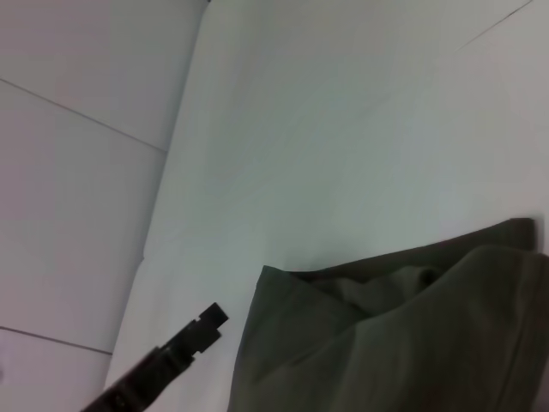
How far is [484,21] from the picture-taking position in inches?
14.30

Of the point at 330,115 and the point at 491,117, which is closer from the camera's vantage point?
the point at 491,117

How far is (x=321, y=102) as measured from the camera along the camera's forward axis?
52.8cm

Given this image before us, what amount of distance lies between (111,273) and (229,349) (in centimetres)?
46.2

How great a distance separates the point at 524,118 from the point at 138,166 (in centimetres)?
79.8

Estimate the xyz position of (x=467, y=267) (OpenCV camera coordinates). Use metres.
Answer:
(0.098, 0.031, 0.273)

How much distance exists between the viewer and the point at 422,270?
0.321 m

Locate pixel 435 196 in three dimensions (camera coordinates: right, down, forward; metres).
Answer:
(0.102, -0.008, 0.340)

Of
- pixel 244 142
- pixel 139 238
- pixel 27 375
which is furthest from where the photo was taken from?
pixel 139 238

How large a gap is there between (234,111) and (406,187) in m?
0.434

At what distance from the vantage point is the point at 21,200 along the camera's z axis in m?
0.845

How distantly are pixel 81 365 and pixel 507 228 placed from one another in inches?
29.13

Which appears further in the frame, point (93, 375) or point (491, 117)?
point (93, 375)

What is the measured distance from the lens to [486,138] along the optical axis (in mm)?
321

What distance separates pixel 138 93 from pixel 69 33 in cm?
16.0

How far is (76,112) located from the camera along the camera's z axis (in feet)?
3.102

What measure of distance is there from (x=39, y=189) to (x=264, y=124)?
450 millimetres

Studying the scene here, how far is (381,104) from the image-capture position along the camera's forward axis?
0.435 m

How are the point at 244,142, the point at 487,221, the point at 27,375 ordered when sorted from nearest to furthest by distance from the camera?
the point at 487,221 < the point at 244,142 < the point at 27,375

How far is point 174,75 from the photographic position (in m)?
1.092

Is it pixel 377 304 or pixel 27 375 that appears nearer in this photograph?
pixel 377 304

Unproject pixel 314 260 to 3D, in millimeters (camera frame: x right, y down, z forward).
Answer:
(29, 43, 434)

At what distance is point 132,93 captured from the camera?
1.023 meters
